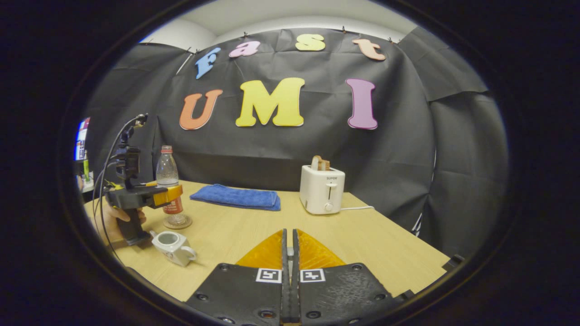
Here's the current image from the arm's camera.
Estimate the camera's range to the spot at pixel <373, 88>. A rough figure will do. The camera is 570 millimetres from the spot at pixel <373, 88>.
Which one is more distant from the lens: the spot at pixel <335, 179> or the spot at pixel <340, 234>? The spot at pixel <335, 179> is further away.
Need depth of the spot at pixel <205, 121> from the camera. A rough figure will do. The camera is 736 millimetres from the spot at pixel <205, 121>.
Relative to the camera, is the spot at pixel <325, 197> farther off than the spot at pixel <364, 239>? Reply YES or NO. YES
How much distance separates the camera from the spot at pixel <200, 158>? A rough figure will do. The spot at pixel <200, 158> sits about 728 millimetres away.
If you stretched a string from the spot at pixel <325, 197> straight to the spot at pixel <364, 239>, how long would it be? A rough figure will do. It comes to 204 millimetres.
